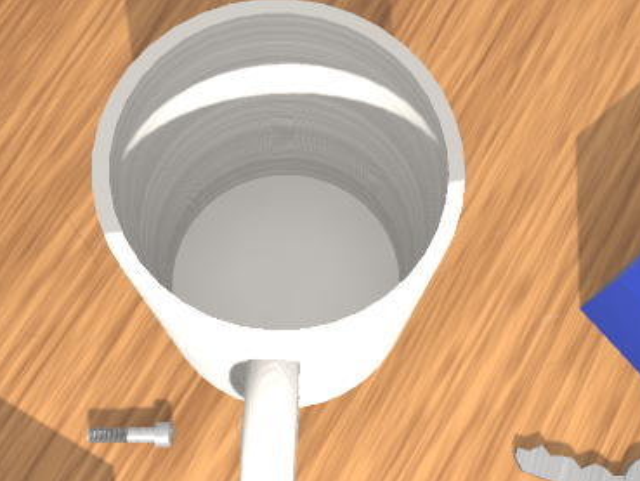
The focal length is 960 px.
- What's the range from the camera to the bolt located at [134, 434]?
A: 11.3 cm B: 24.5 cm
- B
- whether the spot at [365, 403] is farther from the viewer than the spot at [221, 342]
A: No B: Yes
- B
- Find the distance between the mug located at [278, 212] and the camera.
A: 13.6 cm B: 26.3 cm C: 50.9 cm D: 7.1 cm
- B
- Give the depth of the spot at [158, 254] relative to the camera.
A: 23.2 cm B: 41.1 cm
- A
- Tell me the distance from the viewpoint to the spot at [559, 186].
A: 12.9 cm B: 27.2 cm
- B
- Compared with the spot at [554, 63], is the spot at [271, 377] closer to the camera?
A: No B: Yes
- B
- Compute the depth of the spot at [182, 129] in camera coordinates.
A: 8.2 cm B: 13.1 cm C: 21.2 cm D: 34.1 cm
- C
